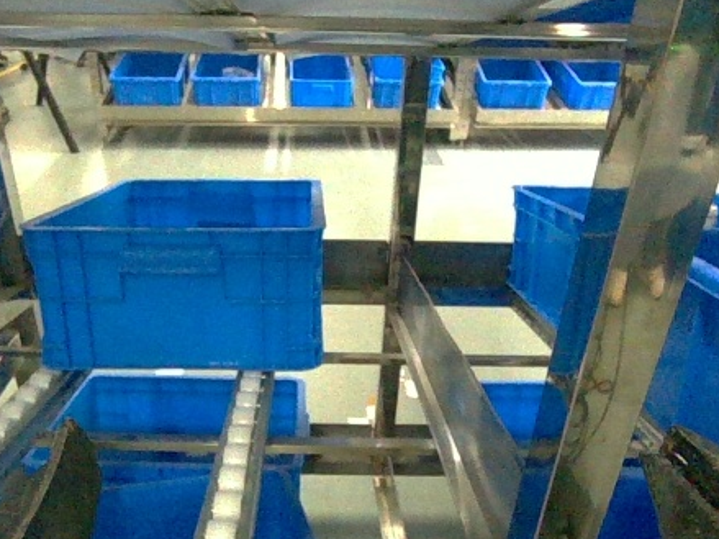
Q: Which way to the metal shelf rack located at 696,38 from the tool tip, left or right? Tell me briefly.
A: It's right for the metal shelf rack located at 696,38.
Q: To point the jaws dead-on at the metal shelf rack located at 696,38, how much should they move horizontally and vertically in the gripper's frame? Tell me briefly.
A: Move 136 millimeters right and 33 millimeters up.
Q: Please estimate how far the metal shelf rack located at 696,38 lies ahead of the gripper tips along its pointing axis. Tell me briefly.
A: Still 191 millimeters.
